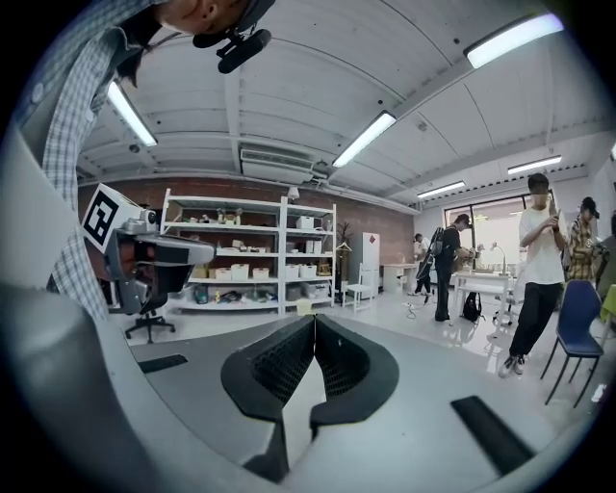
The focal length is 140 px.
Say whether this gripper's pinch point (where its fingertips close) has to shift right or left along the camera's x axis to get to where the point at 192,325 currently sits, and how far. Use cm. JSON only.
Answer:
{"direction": "left", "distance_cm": 172.1}

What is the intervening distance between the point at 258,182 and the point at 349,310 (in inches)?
126.87

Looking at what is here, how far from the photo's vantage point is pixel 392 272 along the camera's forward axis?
3.72 meters

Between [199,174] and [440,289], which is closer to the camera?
[440,289]

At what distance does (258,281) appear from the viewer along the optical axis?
2.22 m

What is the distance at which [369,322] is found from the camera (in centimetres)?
205.8

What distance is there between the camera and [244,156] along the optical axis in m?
2.14

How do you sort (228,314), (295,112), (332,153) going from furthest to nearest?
1. (332,153)
2. (228,314)
3. (295,112)

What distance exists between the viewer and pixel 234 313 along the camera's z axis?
2.20 meters

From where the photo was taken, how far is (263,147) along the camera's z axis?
7.354 feet

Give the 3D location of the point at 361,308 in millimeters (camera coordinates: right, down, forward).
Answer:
(892, 1132, 2533)

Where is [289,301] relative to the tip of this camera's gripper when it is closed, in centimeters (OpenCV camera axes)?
(-41.9, 90.2, 236.4)

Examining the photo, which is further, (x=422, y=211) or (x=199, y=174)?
(x=422, y=211)

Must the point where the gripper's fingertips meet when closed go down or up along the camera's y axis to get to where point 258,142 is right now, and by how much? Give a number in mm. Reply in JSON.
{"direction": "up", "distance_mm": 1719}

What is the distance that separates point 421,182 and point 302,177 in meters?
2.75

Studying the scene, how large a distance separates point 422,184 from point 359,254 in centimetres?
226.8

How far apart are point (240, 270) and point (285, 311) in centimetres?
106.5

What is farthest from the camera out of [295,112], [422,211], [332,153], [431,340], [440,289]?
[422,211]

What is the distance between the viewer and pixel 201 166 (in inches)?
102.79

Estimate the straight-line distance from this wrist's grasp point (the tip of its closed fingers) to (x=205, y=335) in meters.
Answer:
2.20

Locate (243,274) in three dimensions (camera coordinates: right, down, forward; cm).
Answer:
(-110.3, 43.2, 217.7)

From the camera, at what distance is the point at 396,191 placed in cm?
351.3

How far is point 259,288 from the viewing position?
2756 mm

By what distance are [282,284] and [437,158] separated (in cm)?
376.8

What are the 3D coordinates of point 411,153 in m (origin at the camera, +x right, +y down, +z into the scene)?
(1.827, -1.758, 2.145)

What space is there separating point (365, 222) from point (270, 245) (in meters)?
2.58
